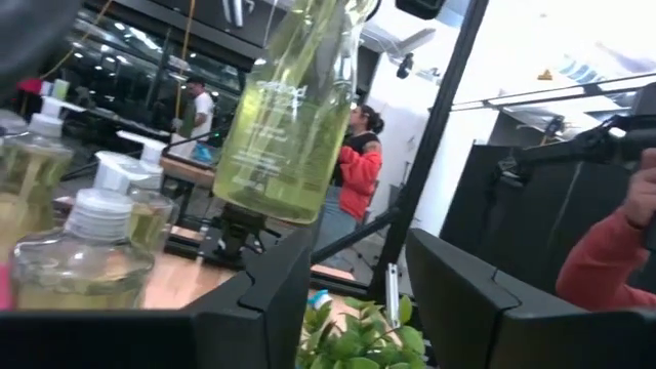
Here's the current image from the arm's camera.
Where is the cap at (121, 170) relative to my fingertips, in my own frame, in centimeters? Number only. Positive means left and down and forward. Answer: [12, 0, 7]
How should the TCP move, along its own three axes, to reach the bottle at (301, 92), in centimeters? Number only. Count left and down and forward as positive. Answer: [3, -4, 11]
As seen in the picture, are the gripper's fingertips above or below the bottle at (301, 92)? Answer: below
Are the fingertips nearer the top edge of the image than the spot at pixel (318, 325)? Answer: yes
